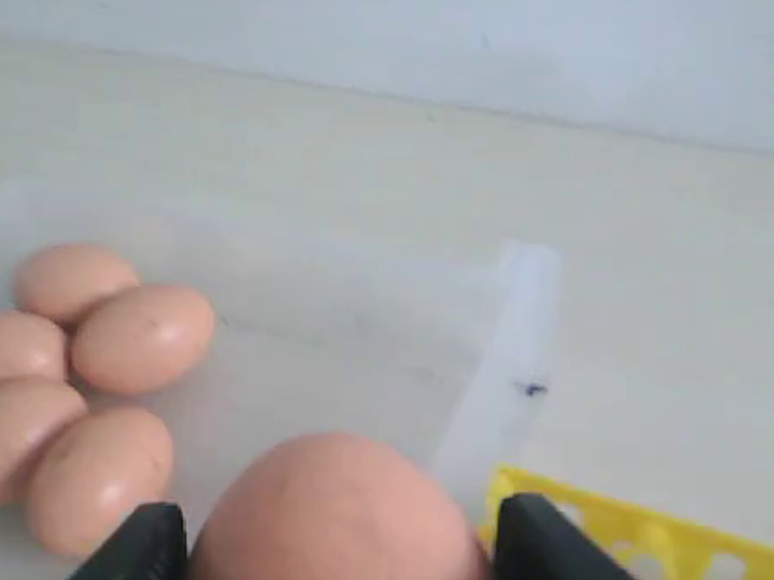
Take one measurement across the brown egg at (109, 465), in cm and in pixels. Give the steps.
True size ≈ 5.4 cm
Opposite edges: (31, 528), (162, 425)
Size in the image = √((162 - 31)² + (528 - 425)²) = 167 px
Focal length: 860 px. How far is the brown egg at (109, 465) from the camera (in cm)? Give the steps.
Depth = focal length · true size / size in the image = 860 · 5.4 / 167 = 27.8 cm
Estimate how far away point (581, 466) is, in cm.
31.8
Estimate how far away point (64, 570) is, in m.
0.313
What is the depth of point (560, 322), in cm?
36.7
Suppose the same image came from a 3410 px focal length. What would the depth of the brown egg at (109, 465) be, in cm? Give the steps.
Depth = focal length · true size / size in the image = 3410 · 5.4 / 167 = 110.3 cm
